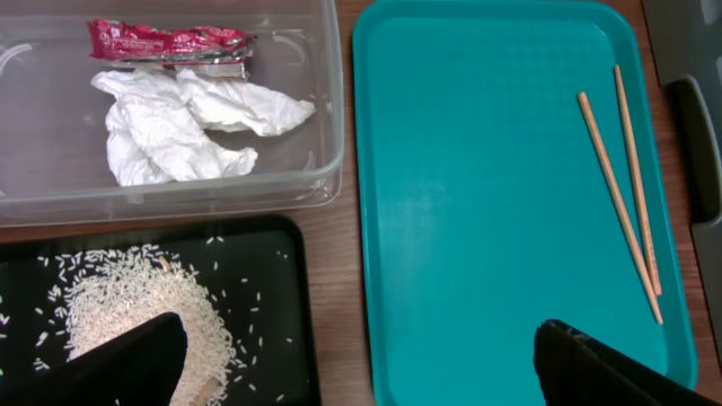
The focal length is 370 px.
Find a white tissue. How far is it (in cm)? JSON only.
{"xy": [231, 105], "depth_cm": 29.8}
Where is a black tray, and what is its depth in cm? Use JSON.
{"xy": [262, 247], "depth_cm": 32.5}
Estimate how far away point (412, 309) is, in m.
0.330
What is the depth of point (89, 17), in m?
0.340
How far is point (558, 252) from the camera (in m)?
0.354
